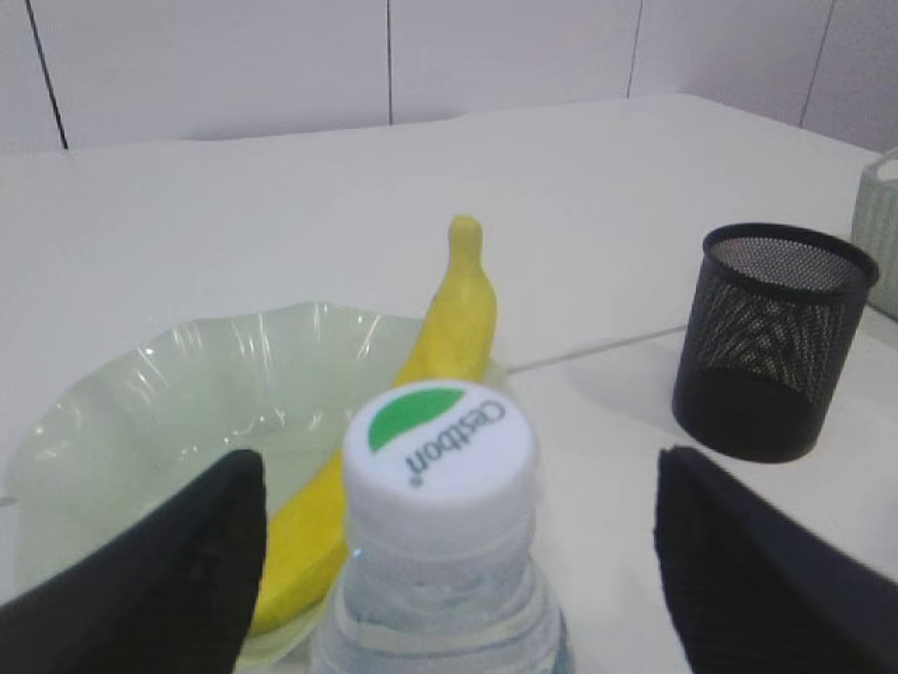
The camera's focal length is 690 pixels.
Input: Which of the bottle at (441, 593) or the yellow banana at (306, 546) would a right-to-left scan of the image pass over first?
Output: the bottle
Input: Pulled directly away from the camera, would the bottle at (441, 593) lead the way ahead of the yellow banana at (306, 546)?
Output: no
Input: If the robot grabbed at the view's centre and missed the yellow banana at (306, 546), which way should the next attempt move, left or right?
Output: left
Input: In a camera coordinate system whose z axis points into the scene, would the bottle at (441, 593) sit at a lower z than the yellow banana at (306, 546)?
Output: yes
